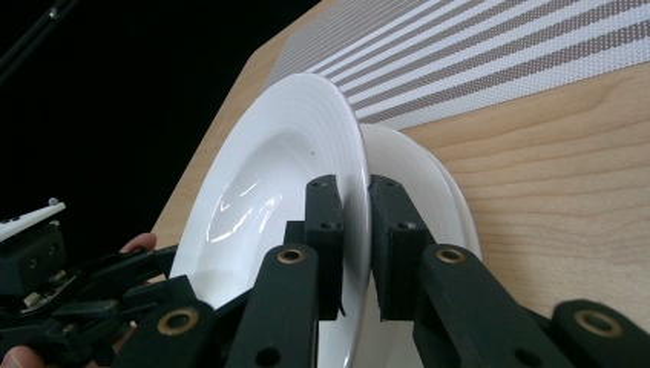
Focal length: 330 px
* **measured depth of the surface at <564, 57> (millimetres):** 173
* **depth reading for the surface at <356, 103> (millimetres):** 300
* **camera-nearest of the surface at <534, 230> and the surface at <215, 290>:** surface at <534, 230>
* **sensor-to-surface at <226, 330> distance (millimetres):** 63
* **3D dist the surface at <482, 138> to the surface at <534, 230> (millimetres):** 62
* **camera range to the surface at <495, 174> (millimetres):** 168
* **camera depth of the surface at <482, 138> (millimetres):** 184
